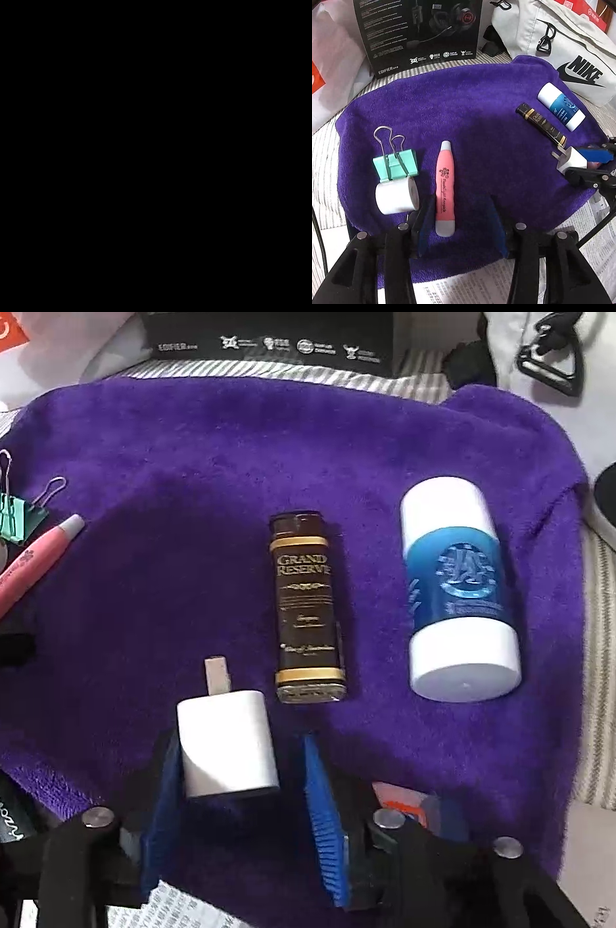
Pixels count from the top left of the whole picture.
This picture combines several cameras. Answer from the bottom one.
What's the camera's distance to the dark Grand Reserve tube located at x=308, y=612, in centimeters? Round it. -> 14 cm
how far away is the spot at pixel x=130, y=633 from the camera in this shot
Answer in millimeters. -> 153 mm
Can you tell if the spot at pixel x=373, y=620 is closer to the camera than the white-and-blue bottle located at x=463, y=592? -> no
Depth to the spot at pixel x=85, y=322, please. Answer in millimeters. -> 230 mm
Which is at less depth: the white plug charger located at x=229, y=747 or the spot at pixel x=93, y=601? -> the white plug charger located at x=229, y=747
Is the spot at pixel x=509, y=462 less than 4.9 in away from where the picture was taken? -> no
